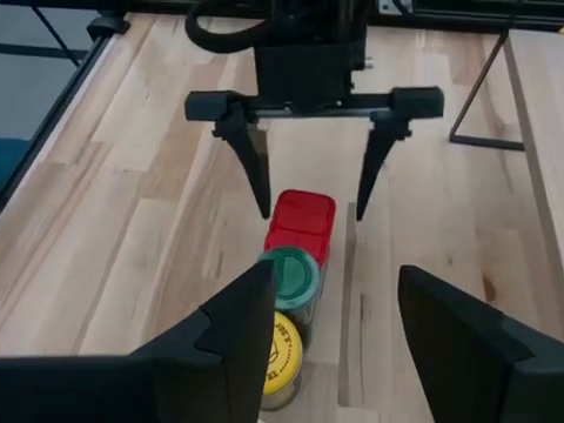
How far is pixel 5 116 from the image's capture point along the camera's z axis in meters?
1.602

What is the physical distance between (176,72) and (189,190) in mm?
206

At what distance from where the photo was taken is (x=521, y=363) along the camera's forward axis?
0.055 meters

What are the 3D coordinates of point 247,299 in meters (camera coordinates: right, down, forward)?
(-0.007, 0.018, 0.080)

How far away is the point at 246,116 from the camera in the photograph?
279 millimetres

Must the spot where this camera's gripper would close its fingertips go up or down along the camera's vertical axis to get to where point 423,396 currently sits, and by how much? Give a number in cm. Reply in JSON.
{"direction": "down", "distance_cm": 13.1}

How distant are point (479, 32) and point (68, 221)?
0.608 metres

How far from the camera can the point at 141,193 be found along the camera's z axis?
1.382 ft

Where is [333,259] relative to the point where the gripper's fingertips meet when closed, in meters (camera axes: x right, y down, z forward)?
(0.033, 0.027, 0.260)

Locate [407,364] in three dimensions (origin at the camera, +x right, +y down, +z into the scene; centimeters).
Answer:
(10.6, 12.9, 31.2)

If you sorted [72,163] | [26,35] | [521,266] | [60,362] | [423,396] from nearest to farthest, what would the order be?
[60,362] < [423,396] < [521,266] < [72,163] < [26,35]

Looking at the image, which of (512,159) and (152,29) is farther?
(152,29)

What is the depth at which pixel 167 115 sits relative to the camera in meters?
0.485

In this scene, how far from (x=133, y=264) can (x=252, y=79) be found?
0.289m

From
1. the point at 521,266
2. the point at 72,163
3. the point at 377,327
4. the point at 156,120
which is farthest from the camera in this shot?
the point at 156,120

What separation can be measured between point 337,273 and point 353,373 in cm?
9.0

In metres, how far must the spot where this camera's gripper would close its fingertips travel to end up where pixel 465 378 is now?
0.045

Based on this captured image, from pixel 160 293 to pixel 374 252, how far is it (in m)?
0.207

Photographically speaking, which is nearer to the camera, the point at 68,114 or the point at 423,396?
the point at 423,396

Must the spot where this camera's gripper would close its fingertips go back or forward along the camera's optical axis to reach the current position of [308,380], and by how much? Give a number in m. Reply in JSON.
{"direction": "forward", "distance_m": 0.203}

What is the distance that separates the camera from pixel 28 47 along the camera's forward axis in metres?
1.841

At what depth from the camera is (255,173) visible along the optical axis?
29.4 cm

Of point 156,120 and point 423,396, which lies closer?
point 423,396

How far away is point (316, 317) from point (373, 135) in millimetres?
169

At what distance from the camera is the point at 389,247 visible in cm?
37.1

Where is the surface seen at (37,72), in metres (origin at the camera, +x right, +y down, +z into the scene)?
(-1.086, -0.619, 1.743)

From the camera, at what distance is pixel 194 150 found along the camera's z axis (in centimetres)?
45.2
